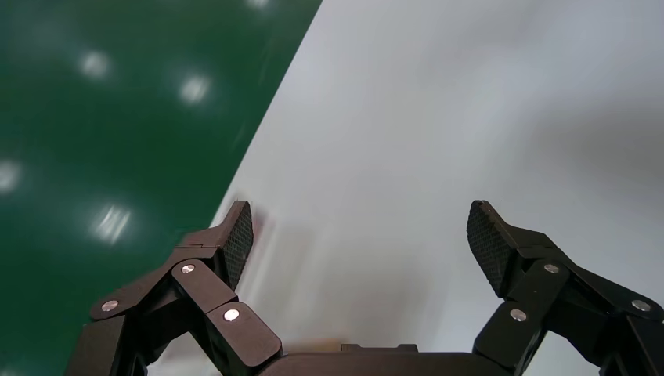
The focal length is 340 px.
point x=88, y=348 depth (from camera) - 7.8 cm
